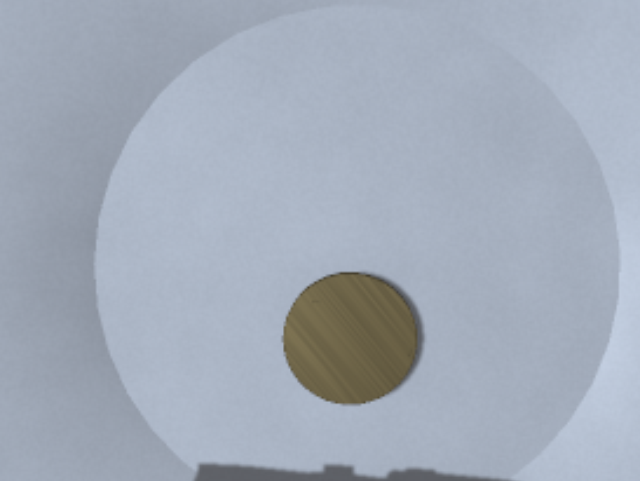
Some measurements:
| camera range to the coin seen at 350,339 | 15.4 cm |
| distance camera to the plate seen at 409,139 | 15.2 cm |
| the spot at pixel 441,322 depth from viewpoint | 15.5 cm |
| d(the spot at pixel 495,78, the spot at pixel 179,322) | 7.2 cm |
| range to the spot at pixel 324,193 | 15.4 cm |
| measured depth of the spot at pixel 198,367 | 15.8 cm |
